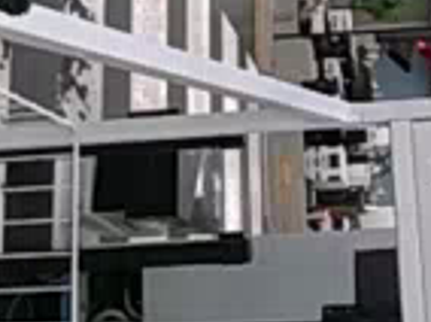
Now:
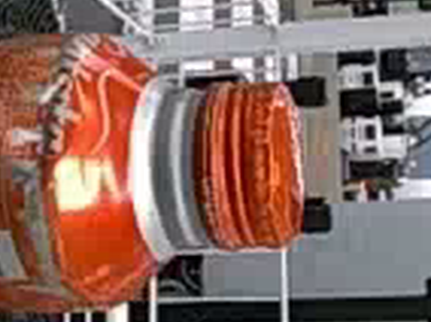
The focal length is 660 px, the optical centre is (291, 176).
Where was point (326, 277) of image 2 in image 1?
[246, 305]
